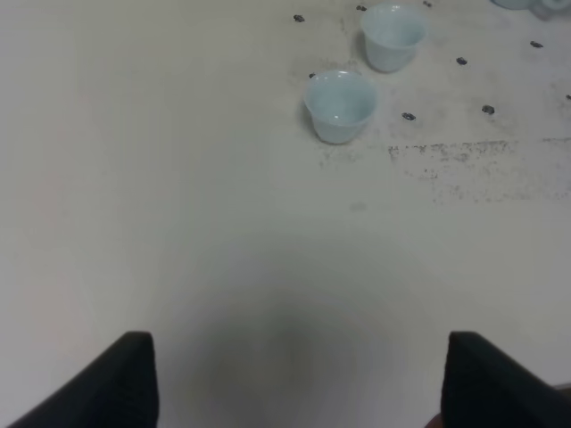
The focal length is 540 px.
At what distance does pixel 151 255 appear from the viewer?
36.4cm

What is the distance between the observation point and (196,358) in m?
0.328

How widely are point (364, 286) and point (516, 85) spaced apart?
9.61 inches

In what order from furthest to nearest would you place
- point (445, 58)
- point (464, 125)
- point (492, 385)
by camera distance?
point (445, 58), point (464, 125), point (492, 385)

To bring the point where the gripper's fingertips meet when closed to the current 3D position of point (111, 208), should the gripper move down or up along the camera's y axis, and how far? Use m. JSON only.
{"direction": "up", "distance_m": 0.037}

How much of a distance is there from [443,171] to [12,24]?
39.3cm

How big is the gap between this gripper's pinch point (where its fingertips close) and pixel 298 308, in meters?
0.228

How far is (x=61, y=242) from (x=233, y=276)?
118mm

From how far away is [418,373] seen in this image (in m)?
0.332

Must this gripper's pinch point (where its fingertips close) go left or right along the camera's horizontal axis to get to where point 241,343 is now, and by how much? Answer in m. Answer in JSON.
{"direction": "left", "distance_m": 0.034}

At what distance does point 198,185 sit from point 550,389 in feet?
1.076

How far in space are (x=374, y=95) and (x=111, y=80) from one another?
21.7cm

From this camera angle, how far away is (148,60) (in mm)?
467

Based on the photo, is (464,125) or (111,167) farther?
(464,125)

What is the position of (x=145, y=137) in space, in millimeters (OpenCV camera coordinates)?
(-112, -62, 420)

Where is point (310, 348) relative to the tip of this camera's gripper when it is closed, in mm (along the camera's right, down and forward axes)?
(9, 51, 212)

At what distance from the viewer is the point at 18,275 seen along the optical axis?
1.150 ft

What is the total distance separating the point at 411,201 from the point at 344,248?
0.218ft

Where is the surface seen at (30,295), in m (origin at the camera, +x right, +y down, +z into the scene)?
(-0.163, 0.049, 0.343)

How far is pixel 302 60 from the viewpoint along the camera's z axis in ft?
1.565

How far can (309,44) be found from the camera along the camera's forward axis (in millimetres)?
489

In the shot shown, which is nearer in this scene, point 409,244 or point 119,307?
point 119,307

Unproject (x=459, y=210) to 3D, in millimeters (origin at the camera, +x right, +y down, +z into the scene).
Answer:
(124, -5, 398)

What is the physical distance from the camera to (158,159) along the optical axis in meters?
0.409

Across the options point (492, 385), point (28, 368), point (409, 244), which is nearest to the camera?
point (492, 385)

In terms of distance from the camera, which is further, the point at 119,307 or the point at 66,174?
the point at 66,174

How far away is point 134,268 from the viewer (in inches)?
14.11
